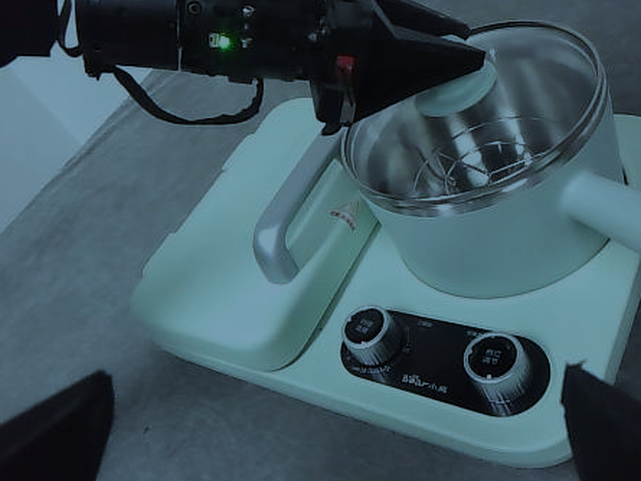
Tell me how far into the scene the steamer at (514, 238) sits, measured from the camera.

Around 0.354 m

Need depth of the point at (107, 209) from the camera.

Around 0.816 m

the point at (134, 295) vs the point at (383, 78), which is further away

The point at (134, 295)

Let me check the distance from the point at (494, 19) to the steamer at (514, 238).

Around 0.435 m

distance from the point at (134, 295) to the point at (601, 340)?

Around 0.341 m

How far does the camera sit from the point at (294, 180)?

Around 0.446 m

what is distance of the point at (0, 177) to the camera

Around 1.524 m

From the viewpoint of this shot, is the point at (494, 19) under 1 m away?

Yes

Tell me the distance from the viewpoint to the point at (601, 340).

Around 0.346 m

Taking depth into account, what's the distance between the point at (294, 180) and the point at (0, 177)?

Around 1.300 m

